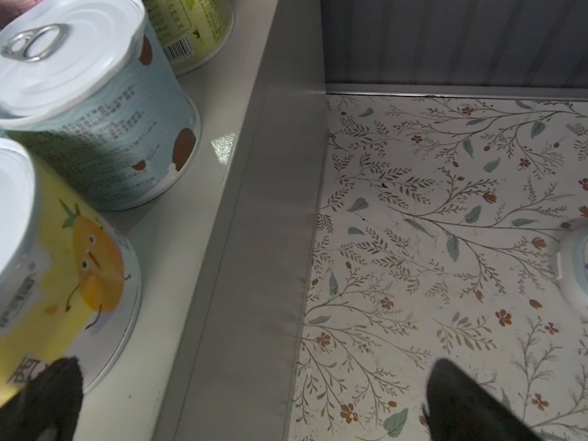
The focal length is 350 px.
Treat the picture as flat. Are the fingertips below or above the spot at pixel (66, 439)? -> Above
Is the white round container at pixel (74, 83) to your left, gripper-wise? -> Yes
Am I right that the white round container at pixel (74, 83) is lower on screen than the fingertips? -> No
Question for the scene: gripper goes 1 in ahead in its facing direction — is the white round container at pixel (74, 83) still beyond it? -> Yes
